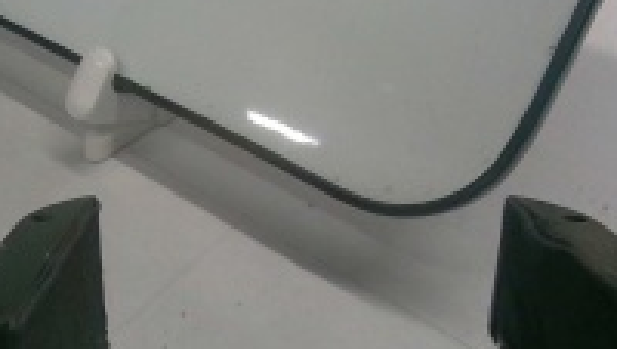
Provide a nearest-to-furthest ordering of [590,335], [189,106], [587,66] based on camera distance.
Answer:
[590,335], [189,106], [587,66]

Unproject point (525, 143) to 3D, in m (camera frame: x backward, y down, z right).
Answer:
(-0.157, -0.007, 0.048)

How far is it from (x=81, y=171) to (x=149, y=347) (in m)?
0.073

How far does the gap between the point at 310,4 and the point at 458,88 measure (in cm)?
4.5

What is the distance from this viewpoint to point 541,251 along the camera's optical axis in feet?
0.302

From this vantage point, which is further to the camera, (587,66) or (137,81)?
(587,66)

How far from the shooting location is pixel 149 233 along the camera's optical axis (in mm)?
195

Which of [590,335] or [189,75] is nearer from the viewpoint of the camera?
[590,335]

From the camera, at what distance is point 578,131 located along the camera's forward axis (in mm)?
240

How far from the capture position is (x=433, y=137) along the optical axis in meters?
0.164

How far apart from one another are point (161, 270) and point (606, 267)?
12.8cm

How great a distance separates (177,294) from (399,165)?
6.8 centimetres

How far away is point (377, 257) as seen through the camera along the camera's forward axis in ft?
0.632

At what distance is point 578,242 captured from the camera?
89mm

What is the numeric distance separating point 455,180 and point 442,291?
0.128 ft

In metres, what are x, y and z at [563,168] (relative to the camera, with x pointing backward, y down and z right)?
(-0.226, -0.002, 0.081)

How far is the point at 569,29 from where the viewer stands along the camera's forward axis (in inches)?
6.05

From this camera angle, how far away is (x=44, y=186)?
0.678ft

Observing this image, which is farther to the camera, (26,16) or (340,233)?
(26,16)

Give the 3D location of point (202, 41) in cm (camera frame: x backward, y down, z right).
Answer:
(-19.0, -3.8, -3.1)

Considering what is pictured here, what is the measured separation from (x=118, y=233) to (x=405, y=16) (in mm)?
100

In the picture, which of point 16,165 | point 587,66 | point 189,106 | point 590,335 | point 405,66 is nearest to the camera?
point 590,335

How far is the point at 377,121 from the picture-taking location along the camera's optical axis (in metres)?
0.169
